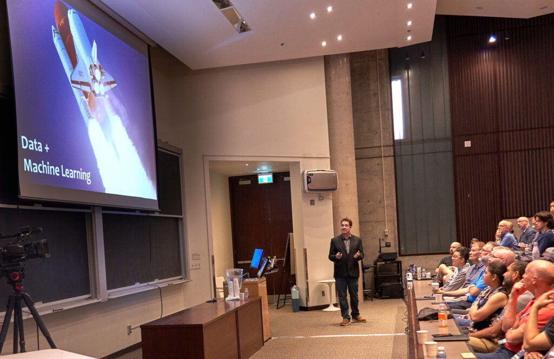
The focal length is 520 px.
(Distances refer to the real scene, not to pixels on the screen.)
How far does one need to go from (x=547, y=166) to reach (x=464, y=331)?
28.4ft

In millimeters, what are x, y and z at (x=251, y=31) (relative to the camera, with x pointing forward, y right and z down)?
(7863, -392, -2252)

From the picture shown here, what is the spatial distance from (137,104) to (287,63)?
12.7ft

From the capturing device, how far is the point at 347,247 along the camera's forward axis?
7.92 metres

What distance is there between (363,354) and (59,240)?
11.4 feet

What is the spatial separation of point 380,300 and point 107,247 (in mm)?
5906

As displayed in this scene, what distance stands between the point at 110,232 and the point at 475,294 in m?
4.24

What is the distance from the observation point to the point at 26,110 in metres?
4.40

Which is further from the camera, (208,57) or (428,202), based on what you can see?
(428,202)

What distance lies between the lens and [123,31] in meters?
6.62

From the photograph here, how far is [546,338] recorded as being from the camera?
277 centimetres

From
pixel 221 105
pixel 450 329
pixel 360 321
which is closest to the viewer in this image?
pixel 450 329

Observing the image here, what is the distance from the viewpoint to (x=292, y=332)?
286 inches

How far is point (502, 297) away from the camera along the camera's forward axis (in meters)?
3.88

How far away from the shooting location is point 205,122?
8.99 metres

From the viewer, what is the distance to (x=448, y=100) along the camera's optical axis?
11.7m

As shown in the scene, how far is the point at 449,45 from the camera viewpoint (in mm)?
11688

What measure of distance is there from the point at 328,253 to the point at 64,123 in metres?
5.92

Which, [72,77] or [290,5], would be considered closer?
[72,77]

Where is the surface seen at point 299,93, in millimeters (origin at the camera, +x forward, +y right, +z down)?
(9711, 423, -1620)

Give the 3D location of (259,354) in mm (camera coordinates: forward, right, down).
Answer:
(5918, -196, 2012)

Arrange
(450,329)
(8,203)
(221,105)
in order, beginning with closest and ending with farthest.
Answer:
(450,329)
(8,203)
(221,105)

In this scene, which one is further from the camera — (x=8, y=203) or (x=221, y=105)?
(x=221, y=105)
